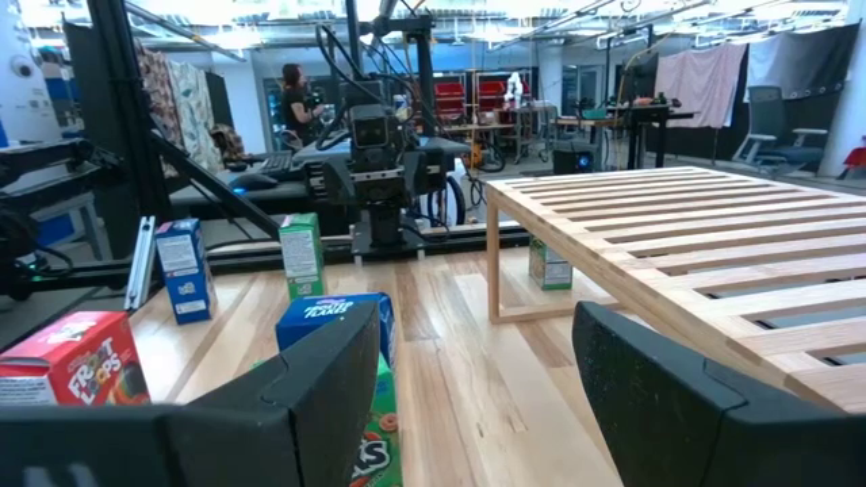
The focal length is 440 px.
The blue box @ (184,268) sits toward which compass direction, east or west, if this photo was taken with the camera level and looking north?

west

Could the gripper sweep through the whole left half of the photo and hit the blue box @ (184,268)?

yes

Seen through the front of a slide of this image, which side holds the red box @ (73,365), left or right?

left

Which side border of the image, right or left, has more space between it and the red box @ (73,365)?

right

